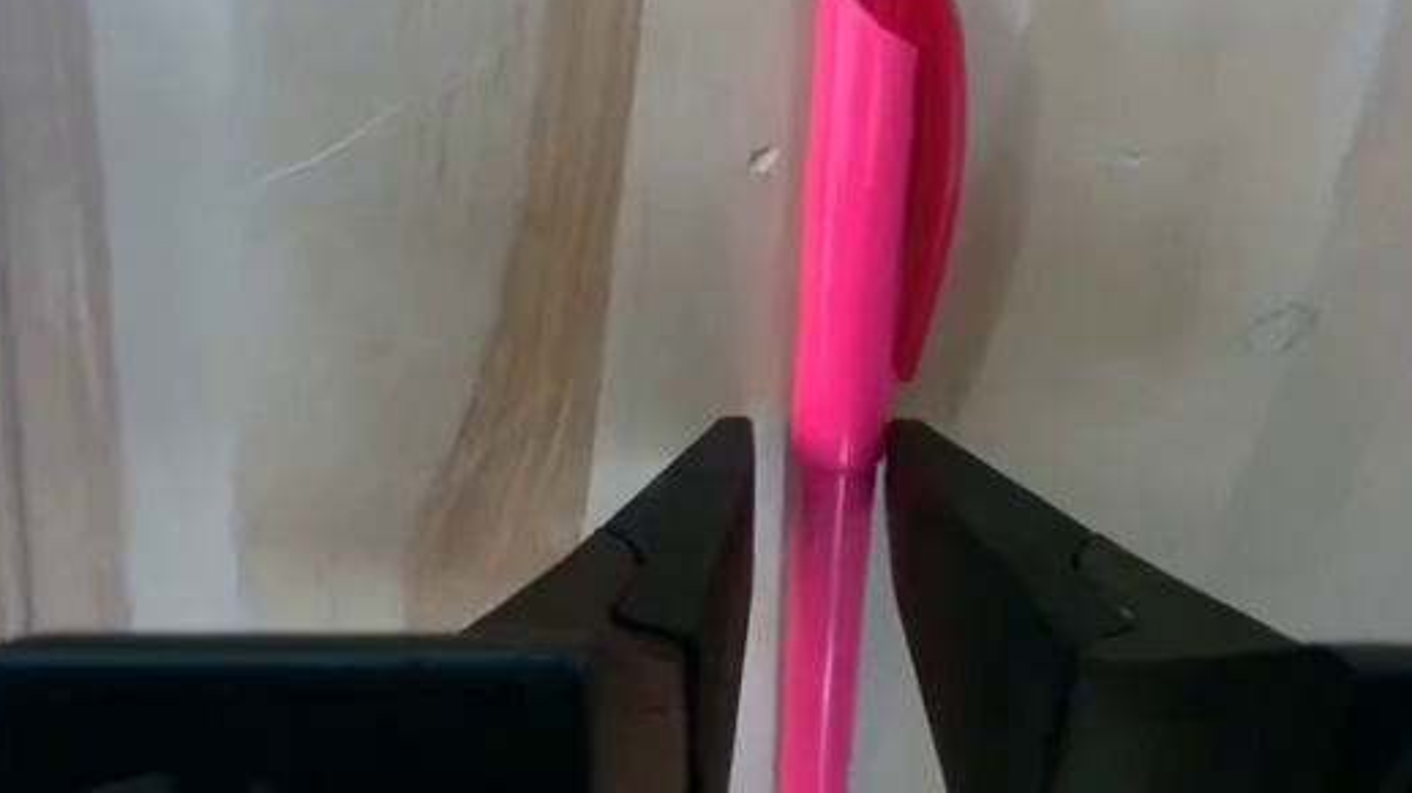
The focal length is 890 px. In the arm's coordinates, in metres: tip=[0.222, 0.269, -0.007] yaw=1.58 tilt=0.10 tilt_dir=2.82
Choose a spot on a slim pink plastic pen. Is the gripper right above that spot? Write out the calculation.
Slim pink plastic pen: at (862, 252)
Spot straight below the gripper: (834, 464)
Error right in the image ≈ 0.002 m
Error up in the image ≈ 0.028 m
Image right, in the arm's axes = (cos(yaw), sin(yaw)) = (cos(1.58), sin(1.58)) = (-0.009, 1.000)
Image up, in the arm's axes = (-sin(yaw), cos(yaw)) = (-1.000, -0.009)
Move = error right * image right + error up * image up = 0.002 * (-0.009, 1.000) + 0.028 * (-1.000, -0.009) = (-0.028, 0.002) m
New position = tip + move = (0.222, 0.269) + (-0.028, 0.002) = (0.194, 0.271) m
Distance to move = sqrt((-0.028)^2 + 0.002^2) = 0.028 m
Lined up (within 0.02 m)? 0.028 >= 0.02, so no
